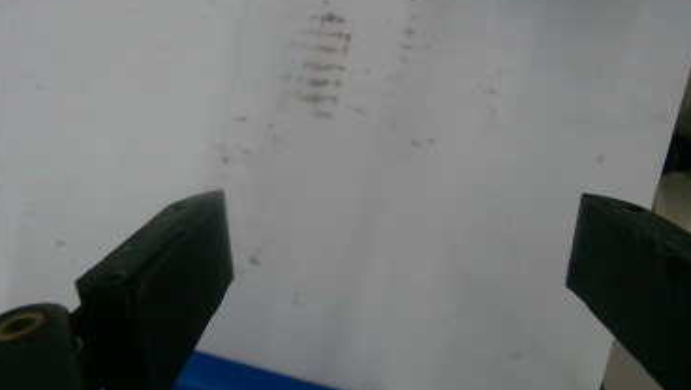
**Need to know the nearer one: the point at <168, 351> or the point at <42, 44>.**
The point at <168, 351>

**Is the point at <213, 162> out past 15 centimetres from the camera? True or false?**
True

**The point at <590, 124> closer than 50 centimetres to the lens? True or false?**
True

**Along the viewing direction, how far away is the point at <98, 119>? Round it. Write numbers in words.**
Thirty centimetres

